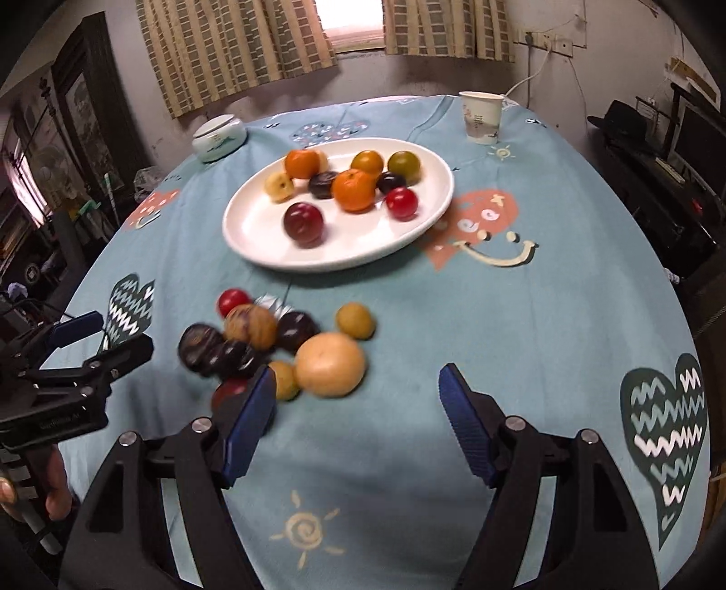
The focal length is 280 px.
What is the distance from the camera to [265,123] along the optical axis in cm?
59.6

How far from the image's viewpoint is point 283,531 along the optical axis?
12.2 cm

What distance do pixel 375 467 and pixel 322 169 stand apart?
337mm

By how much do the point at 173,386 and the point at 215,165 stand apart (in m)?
0.500

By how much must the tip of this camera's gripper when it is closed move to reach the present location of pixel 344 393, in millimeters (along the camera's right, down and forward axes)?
(-11, 25, 39)

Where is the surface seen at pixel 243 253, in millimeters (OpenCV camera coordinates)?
(-102, -39, 231)

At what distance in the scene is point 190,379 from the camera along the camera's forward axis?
0.199 meters

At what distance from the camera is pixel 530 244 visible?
22.5 cm

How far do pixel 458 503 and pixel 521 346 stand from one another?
114mm

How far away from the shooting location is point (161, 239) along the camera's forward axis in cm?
35.4

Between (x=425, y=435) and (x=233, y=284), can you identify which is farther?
(x=233, y=284)

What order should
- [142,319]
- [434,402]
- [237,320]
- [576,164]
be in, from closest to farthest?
[434,402], [237,320], [142,319], [576,164]

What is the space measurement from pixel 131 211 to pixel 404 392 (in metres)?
1.901

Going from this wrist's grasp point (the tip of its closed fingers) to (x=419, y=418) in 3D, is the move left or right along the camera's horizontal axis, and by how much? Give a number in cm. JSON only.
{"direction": "right", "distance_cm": 3.6}

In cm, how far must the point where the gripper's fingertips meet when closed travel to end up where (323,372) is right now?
4.2

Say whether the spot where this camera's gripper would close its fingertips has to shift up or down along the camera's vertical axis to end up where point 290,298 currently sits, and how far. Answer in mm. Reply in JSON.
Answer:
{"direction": "up", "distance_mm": 35}

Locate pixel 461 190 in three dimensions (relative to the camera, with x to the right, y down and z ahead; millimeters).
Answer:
(118, -123, 293)

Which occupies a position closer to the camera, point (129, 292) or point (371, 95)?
point (129, 292)

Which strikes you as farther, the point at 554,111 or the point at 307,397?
the point at 554,111

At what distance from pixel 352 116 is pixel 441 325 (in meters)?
0.516

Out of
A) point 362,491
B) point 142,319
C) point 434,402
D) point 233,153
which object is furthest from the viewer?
point 233,153

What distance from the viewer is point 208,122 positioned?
509mm

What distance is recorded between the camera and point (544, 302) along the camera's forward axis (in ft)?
0.610

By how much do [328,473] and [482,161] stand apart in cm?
39.2

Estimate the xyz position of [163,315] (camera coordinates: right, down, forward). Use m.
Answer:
(-0.214, 0.020, 0.250)

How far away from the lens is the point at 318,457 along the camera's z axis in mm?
152

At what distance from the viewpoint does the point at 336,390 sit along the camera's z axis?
16.3cm
